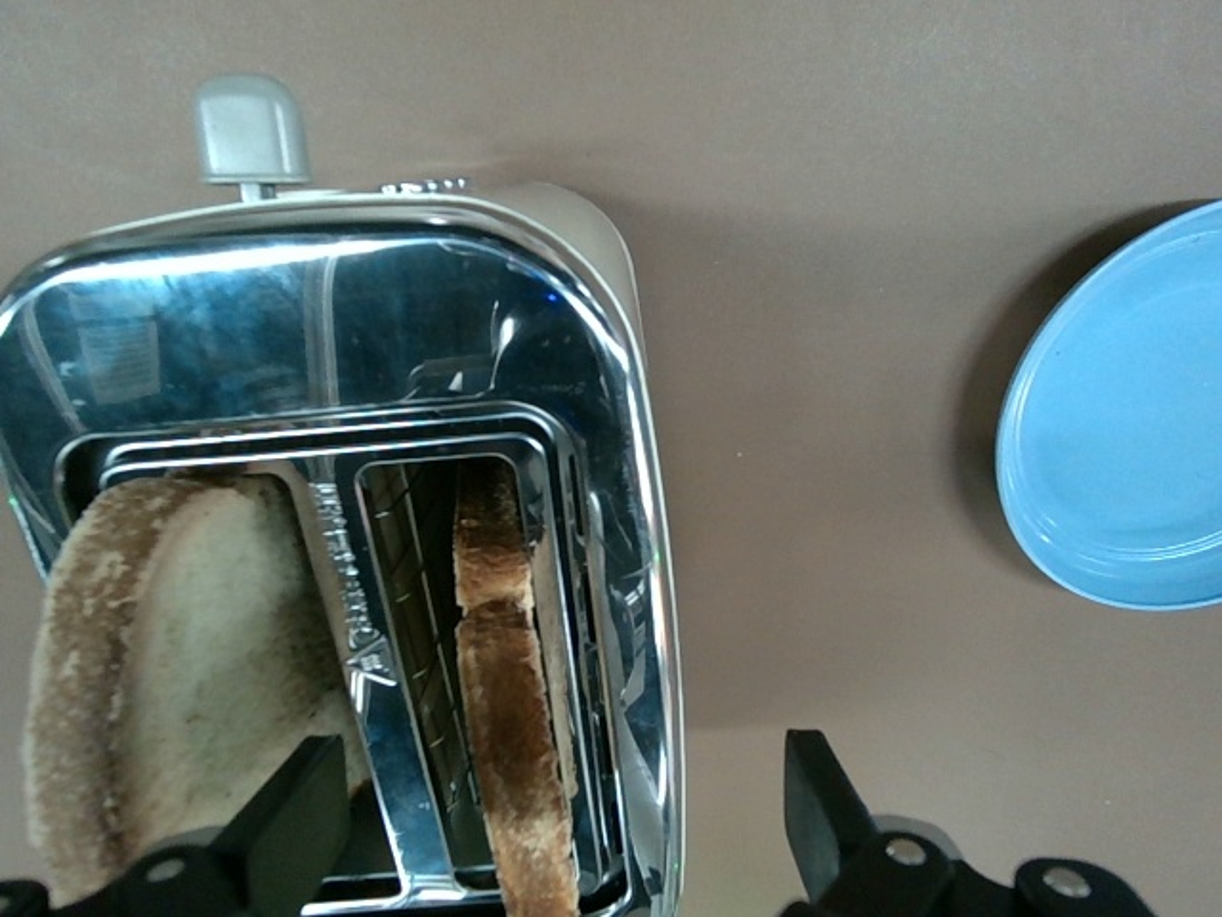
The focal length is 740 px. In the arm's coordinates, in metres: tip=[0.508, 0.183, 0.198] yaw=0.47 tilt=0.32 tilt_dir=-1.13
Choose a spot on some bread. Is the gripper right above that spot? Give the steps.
Bread: at (184, 654)
Going straight down, the gripper lands at: (570, 746)
Offset right in the image ≈ -0.079 m
Offset up in the image ≈ 0.028 m
Image right, in the arm's axes = (cos(yaw), sin(yaw)) = (cos(0.47), sin(0.47)) = (0.892, 0.453)
Image up, in the arm's axes = (-sin(yaw), cos(yaw)) = (-0.453, 0.892)
Move = offset right × image right + offset up × image up = -0.079 × (0.892, 0.453) + 0.028 × (-0.453, 0.892) = (-0.083, -0.011) m
Target = tip + move = (0.508, 0.183) + (-0.083, -0.011) = (0.425, 0.172) m
Distance to move = √((-0.083)² + (-0.011)²) = 0.084 m
Lined up (within 0.02 m)? 0.084 ≥ 0.02, so no
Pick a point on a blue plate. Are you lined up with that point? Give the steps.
Blue plate: at (1110, 438)
Going straight down, the gripper lands at: (570, 746)
Offset right in the image ≈ 0.245 m
Offset up in the image ≈ -0.009 m (measured parallel to the ground, though from here the point appears above the landing spot)
Image right, in the arm's axes = (cos(yaw), sin(yaw)) = (cos(0.47), sin(0.47)) = (0.892, 0.453)
Image up, in the arm's axes = (-sin(yaw), cos(yaw)) = (-0.453, 0.892)
Move = offset right × image right + offset up × image up = 0.245 × (0.892, 0.453) + (-0.009) × (-0.453, 0.892) = (0.223, 0.103) m
Target = tip + move = (0.508, 0.183) + (0.223, 0.103) = (0.731, 0.286) m
Distance to move = √(0.223² + 0.103²) = 0.246 m
Lined up (within 0.02 m)? 0.246 ≥ 0.02, so no
